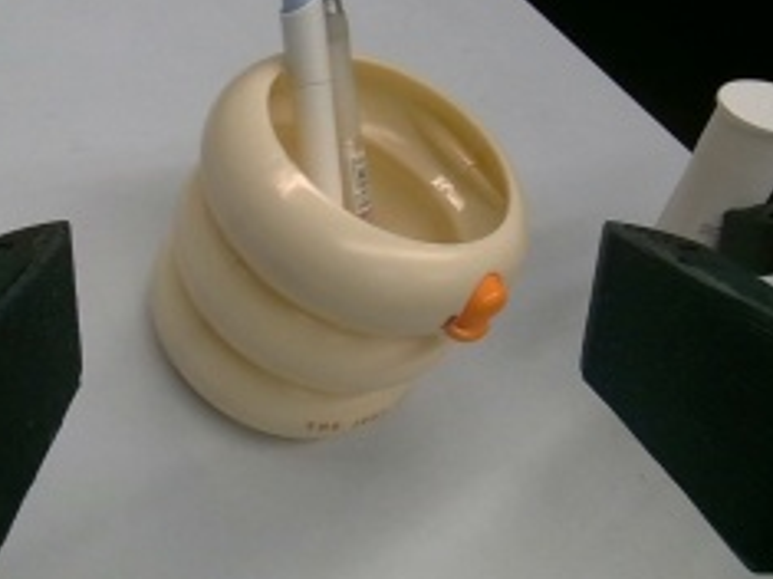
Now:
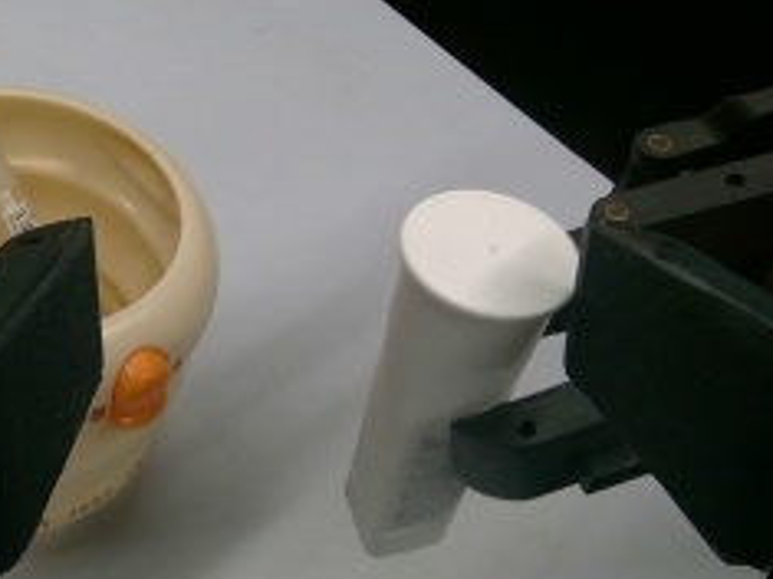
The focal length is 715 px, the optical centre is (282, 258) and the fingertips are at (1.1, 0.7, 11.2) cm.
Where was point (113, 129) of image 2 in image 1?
[439, 101]
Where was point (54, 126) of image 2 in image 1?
[379, 96]
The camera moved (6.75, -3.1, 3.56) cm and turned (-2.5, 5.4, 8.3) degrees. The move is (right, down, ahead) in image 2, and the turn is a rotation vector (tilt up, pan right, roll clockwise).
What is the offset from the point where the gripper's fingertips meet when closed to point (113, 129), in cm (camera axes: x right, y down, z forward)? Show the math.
Same point in image 1: (439, 101)
Lens distortion: small
Without the rotation = (439, 101) rotated by (2.5, -5.4, -8.3) degrees = (345, 54)
Shift in x = 345 - 113 = 232 px
Pixels from centre = 345 - 282 = 63 px
Depth = (focal length * move right - pixels from centre * move ahead) / shift = (715 * 6.75 - 63 * 3.56) / 232 = (4826.25 - 224.28) / 232 = 4601.97 / 232 = 19.8 cm
Right of the camera = (x - centre x) * depth / focal length = (113 - 282) * 19.8 / 715 = -4.7 cm
Down from the camera = (y - centre y) * depth / focal length = (129 - 258) * 19.8 / 715 = -3.6 cm
Offset = (right, down, depth) - fingertips = (-4.7, -3.6, 19.8) - (1.1, 0.7, 11.2) = (-5.8, -4.3, 8.6) cm
Between the fingers? no
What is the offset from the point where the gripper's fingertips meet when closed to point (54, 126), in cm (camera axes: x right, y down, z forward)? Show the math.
Same point in image 1: (379, 96)
Lens distortion: small
Without the rotation = (379, 96) rotated by (2.5, -5.4, -8.3) degrees = (285, 57)
Shift in x = 285 - 54 = 231 px
Pixels from centre = 285 - 282 = 3 px
Depth = (focal length * move right - pixels from centre * move ahead) / shift = (715 * 6.75 - 3 * 3.56) / 231 = (4826.25 - 10.68) / 231 = 4815.57 / 231 = 20.8 cm
Right of the camera = (x - centre x) * depth / focal length = (54 - 282) * 20.8 / 715 = -6.6 cm
Down from the camera = (y - centre y) * depth / focal length = (126 - 258) * 20.8 / 715 = -3.8 cm
Offset = (right, down, depth) - fingertips = (-6.6, -3.8, 20.8) - (1.1, 0.7, 11.2) = (-7.7, -4.5, 9.6) cm
Between the fingers? no
